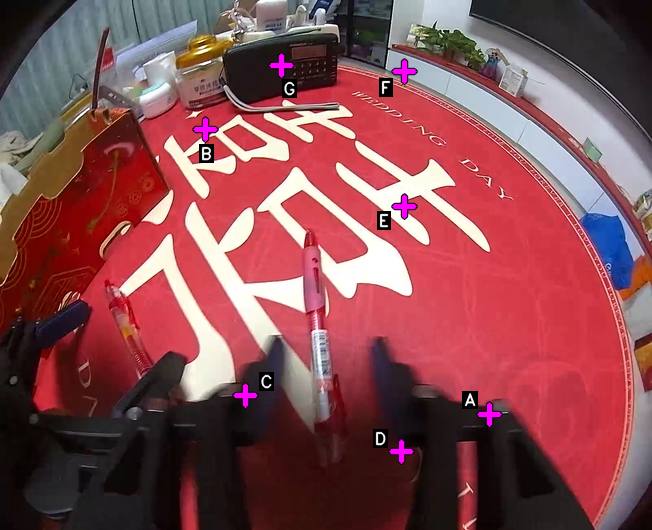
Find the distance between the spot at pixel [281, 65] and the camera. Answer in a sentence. It's about 23.3 cm away.
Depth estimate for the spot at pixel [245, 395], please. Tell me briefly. Maybe 8.1 cm.
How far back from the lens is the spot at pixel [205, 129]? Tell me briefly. 23.4 cm from the camera.
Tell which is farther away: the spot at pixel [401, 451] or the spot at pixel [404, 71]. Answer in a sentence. It would be the spot at pixel [404, 71].
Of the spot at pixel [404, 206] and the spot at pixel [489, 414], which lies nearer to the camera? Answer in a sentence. The spot at pixel [489, 414] is nearer.
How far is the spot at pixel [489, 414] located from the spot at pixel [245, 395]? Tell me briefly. Around 8.8 cm, point to point.
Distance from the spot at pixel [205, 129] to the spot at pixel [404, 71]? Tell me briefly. ~175.8 cm
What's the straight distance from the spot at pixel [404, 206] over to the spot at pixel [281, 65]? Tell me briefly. Close to 25.7 cm.
